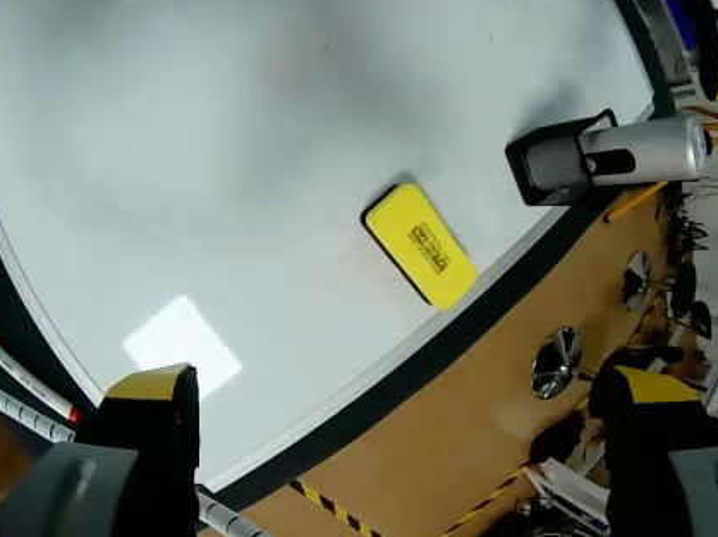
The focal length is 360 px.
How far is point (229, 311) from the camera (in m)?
0.252
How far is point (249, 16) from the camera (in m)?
0.250
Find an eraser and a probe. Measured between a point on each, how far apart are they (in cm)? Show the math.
Eraser: at (419, 244), depth ≈ 29.2 cm
Probe: at (624, 153), depth ≈ 24.4 cm
Difference in the image plane ≈ 17.6 cm
Depth difference = 29.2 − 24.4 = 4.8 cm
Straight-line distance = √(difference in the image plane² + depth difference²) = √(17.6² + 4.8²) = 18.2 cm
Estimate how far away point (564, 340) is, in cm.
154.6
